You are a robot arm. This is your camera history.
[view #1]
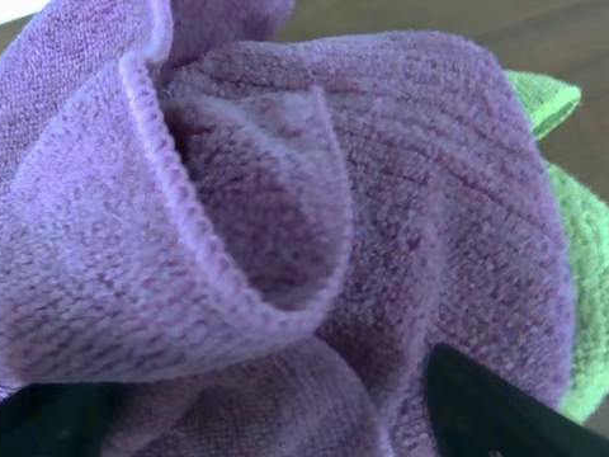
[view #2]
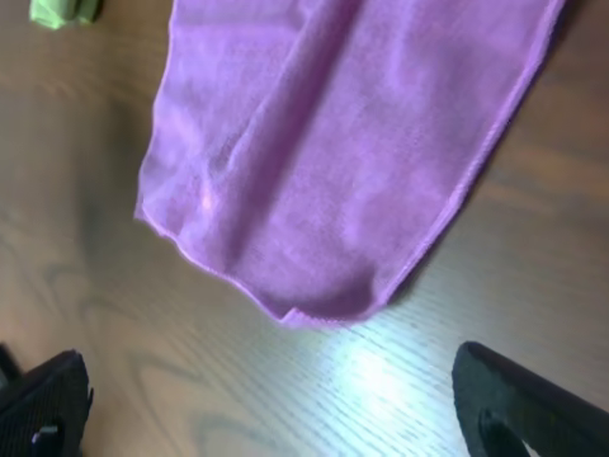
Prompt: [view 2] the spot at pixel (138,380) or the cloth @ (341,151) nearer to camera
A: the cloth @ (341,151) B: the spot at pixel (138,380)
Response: A

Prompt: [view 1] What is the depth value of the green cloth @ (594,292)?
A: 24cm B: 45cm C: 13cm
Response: C

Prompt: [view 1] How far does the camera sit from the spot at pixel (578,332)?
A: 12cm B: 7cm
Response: A

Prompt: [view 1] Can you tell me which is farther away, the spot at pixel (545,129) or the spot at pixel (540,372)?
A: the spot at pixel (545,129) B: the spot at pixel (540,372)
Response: A

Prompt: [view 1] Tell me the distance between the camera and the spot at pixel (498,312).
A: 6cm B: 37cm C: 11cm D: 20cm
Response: C

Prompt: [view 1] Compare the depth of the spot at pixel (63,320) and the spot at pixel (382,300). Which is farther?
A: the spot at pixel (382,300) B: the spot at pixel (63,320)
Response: A

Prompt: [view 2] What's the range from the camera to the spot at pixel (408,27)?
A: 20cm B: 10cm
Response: A

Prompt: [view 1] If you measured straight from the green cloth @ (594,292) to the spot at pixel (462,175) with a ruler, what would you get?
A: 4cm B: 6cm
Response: B

